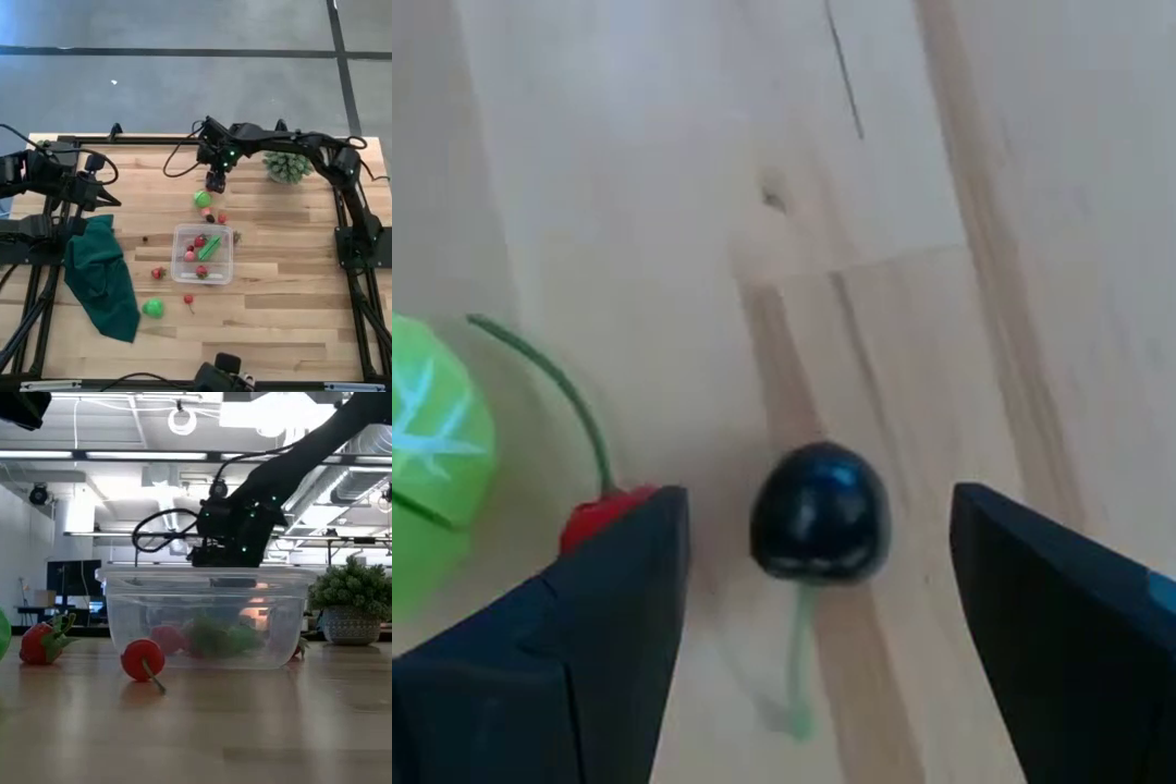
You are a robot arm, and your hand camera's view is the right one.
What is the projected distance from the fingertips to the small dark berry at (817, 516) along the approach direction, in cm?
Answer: 0.7
